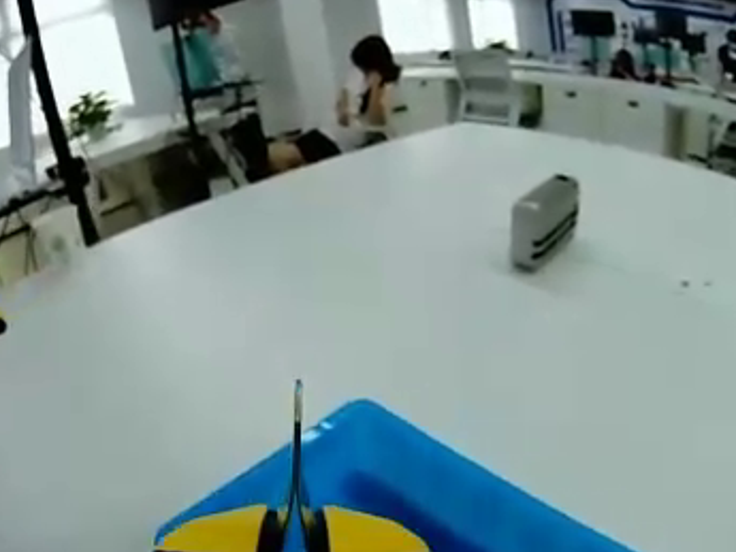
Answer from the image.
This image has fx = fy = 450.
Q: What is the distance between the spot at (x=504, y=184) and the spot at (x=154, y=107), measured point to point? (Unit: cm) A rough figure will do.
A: 403 cm
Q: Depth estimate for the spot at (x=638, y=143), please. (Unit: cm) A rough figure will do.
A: 209 cm
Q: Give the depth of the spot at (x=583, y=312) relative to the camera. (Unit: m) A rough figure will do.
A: 0.35 m
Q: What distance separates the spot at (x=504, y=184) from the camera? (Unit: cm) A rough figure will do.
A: 66 cm
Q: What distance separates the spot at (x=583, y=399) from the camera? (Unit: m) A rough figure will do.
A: 0.27 m
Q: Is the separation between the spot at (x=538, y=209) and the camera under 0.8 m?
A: Yes
